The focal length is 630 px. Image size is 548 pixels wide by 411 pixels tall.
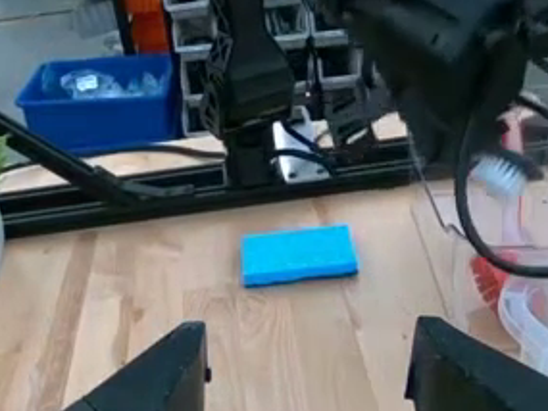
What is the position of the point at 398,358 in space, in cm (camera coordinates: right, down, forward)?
(9.6, 11.8, 47.7)

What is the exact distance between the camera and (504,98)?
35.0 centimetres

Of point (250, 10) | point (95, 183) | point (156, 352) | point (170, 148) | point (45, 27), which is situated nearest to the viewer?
point (156, 352)

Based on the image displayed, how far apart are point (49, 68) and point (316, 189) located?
204.9 cm

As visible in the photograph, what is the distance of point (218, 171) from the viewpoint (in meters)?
0.72

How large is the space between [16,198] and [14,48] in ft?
11.86

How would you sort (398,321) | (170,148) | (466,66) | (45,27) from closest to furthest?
(466,66), (398,321), (170,148), (45,27)

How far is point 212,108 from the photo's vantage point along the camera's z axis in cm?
63.9

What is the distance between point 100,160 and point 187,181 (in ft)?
0.51

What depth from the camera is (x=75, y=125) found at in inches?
86.35

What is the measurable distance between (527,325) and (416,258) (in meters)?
0.29

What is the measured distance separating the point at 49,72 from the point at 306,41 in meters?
1.02

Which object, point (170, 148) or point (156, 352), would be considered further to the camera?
point (170, 148)

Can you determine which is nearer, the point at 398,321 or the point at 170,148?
the point at 398,321

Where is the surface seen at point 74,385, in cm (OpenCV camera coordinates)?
(-16.0, 14.3, 47.9)

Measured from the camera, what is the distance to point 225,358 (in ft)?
1.61

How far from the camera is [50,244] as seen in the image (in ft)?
2.14

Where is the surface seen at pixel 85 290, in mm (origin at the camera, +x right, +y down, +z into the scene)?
(-181, 82, 580)

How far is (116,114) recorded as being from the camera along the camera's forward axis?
218.3 cm

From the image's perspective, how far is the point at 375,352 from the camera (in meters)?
0.48

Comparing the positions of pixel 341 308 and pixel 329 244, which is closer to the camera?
pixel 341 308

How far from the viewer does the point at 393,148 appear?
726 mm

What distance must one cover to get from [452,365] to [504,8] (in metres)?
0.28
